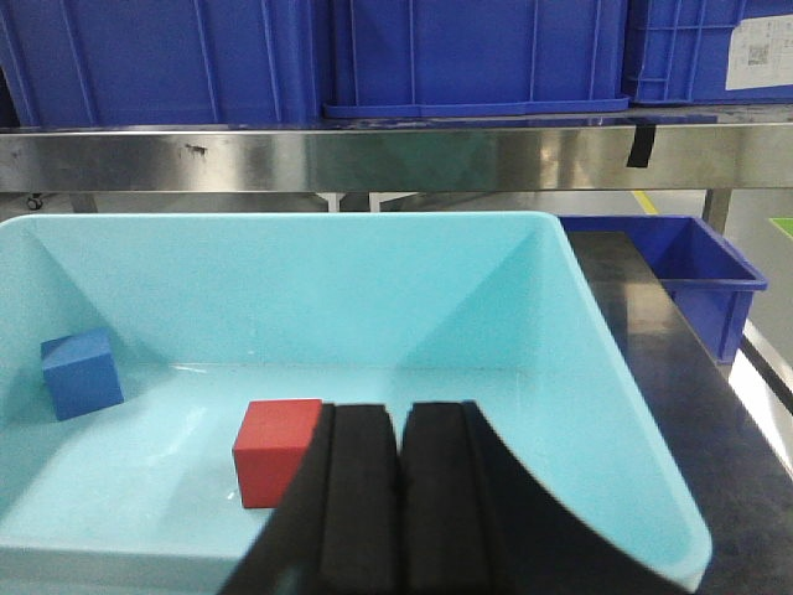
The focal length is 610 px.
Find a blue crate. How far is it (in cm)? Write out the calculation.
Position in the image: (411, 56)
Edge pixels: (336, 58), (621, 58)
Span in pixels = 621 − 336 = 285 px
Actual span ≈ 32.2 cm
Depth = focal length × actual span / span in pixels = 610 × 32.2 / 285 = 68.9 cm
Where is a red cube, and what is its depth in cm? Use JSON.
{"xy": [274, 439], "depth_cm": 26.8}
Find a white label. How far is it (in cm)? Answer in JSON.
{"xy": [761, 44], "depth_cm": 68.8}
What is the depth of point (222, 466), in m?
0.30
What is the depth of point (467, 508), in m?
0.08
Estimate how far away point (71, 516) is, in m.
0.28
